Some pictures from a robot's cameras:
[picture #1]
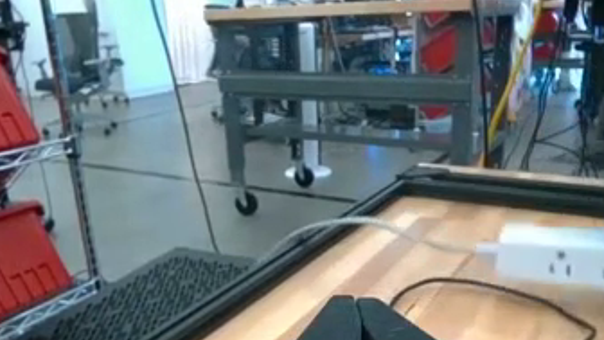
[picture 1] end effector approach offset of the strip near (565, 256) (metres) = 0.346
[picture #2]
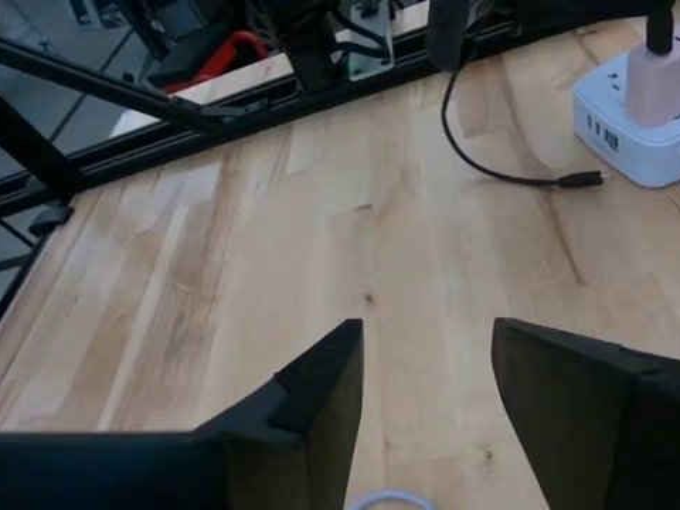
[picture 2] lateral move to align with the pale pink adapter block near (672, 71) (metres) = 0.159 to the right
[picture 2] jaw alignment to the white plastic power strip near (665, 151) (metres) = 0.164 to the right and 0.019 up
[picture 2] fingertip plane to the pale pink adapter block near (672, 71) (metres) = 0.193
